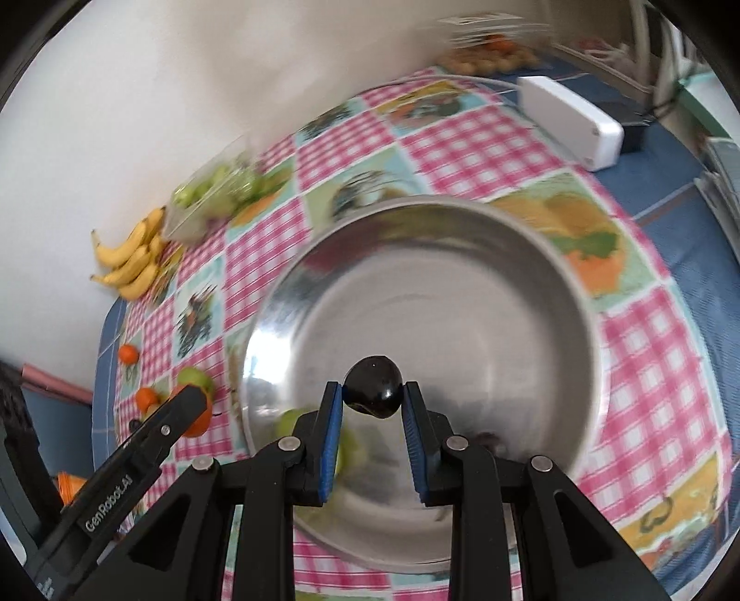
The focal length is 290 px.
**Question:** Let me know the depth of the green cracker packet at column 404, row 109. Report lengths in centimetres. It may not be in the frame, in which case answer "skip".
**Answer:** skip

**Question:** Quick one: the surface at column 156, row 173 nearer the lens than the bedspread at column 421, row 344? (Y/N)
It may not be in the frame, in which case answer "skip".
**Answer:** skip

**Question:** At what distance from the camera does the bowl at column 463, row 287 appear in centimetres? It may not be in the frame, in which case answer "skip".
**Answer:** 18.0

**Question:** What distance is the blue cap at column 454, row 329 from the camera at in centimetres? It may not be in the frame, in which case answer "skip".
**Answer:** skip

